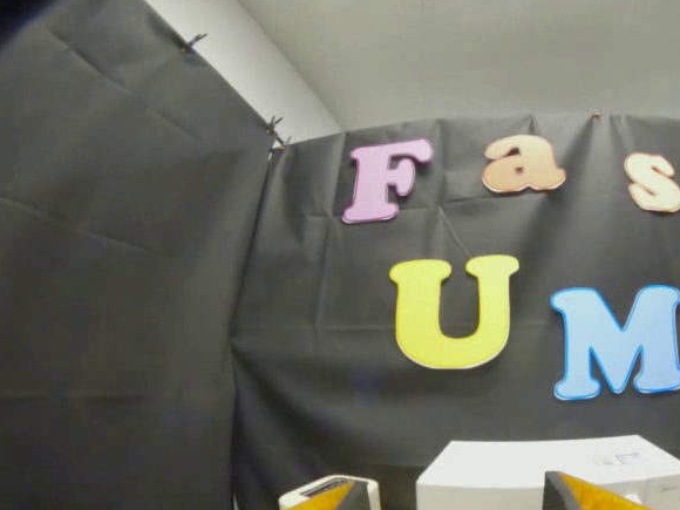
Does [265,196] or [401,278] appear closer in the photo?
[401,278]

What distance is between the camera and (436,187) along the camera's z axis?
3.842ft

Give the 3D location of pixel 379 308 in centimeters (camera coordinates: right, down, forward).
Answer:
(10.8, 17.0, 103.1)

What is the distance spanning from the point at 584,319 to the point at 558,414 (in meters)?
0.295

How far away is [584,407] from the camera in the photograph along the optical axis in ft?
2.331

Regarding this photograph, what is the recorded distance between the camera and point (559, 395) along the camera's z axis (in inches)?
29.51

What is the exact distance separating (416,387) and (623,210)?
0.848 metres

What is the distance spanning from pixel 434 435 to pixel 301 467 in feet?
1.369

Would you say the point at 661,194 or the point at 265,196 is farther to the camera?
the point at 265,196

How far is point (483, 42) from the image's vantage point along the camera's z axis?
1.948 meters

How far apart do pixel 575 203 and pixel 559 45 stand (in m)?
1.702

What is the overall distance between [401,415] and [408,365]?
155mm

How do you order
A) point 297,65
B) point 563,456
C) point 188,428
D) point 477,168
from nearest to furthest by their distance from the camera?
point 563,456 < point 188,428 < point 477,168 < point 297,65

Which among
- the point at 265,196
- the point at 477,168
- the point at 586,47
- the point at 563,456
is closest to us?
the point at 563,456

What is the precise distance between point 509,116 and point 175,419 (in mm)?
1529

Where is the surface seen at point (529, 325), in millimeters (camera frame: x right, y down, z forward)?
(481, 199, 853)

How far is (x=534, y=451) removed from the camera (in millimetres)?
559

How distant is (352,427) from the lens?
0.917m

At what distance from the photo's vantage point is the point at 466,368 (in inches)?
34.12

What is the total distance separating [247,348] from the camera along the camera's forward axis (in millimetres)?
1115

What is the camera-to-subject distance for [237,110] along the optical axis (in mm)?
1342

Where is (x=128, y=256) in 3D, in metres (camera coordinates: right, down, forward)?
(-0.568, -0.021, 0.883)

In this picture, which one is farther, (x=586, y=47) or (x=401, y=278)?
(x=586, y=47)
